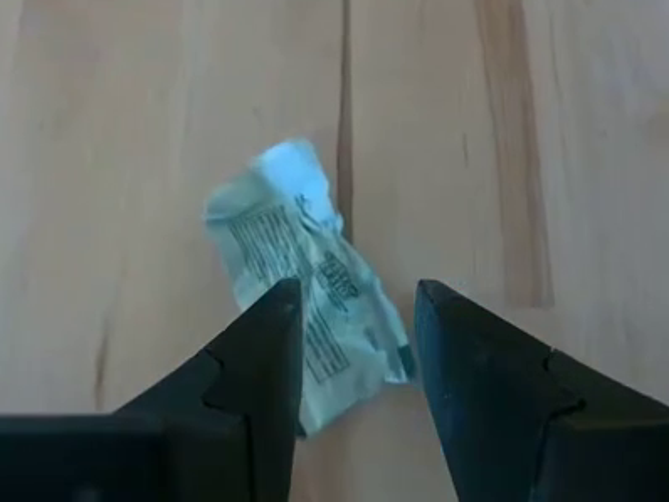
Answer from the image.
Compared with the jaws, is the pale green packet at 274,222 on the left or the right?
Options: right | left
left
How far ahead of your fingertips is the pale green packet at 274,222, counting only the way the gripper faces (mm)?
16 mm
